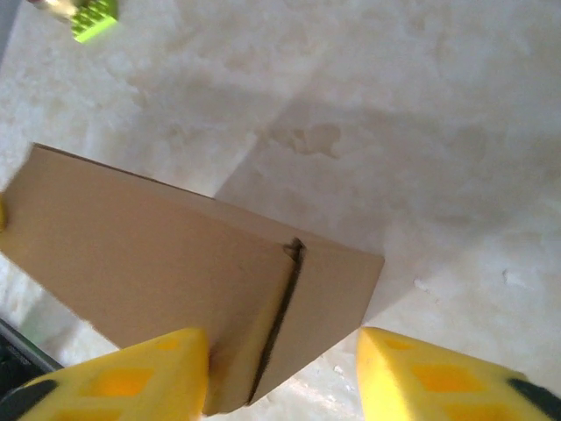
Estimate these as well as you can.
tcp to the brown box @ (149, 258) along the approach axis, how far
Measure in cm.
Answer: 4.7
What is the lateral distance, with direction, from the gripper tips to the brown box @ (149, 258) (cm)? Positive means right.
Answer: -5.3
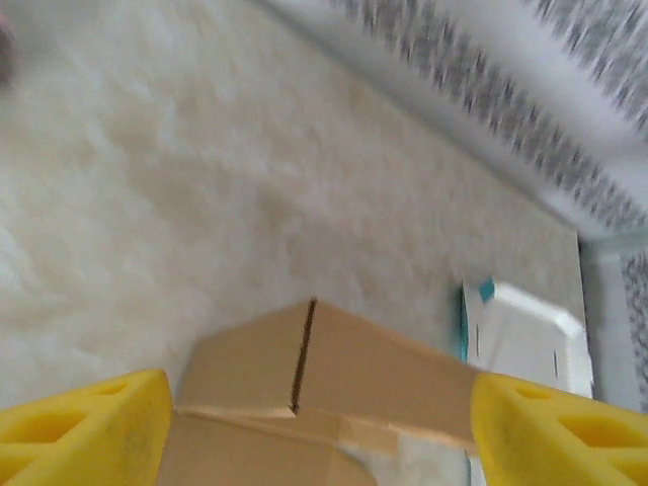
tcp to the brown cardboard @ (208, 453) along the approach axis, how far
Measure in cm.
Answer: 12.2
What is the lateral distance, with direction, from the gripper tips to the brown cardboard @ (208, 453) (cm)? Use signs: + is right.
Answer: -8.1
